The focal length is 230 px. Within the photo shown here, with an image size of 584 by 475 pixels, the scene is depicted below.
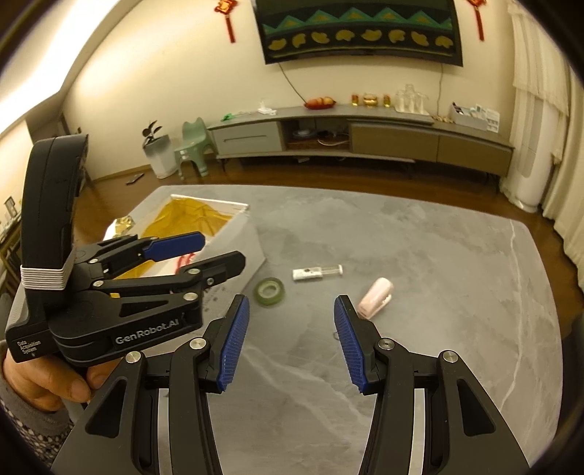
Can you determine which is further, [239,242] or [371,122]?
[371,122]

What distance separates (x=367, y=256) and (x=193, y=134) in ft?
6.934

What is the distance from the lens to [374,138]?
1242mm

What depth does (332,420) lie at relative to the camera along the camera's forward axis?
0.200 metres

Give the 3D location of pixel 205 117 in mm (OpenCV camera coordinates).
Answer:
(-844, -1185, 1887)

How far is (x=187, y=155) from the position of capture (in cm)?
181.3

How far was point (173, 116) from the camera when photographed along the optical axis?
196.3 centimetres

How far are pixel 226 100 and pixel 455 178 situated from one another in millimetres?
2004

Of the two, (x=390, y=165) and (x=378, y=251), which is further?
(x=390, y=165)

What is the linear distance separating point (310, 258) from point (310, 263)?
0.011 m

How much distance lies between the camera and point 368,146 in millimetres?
1293

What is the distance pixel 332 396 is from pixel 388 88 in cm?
175.4

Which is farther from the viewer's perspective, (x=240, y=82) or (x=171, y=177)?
(x=171, y=177)

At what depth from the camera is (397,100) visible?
1.215m

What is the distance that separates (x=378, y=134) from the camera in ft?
3.973

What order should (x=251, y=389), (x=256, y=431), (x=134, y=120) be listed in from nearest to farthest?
(x=256, y=431) → (x=251, y=389) → (x=134, y=120)

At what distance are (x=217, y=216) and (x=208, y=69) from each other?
1.958 m

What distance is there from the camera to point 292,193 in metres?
0.572

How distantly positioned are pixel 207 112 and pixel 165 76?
28.11 inches

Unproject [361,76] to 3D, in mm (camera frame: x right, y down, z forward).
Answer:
(501, -1160, 1265)

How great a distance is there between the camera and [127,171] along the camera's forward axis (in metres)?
2.880

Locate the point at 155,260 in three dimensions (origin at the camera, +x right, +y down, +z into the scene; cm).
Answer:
(-11.6, 1.9, 16.5)

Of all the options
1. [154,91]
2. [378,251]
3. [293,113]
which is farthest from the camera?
[154,91]
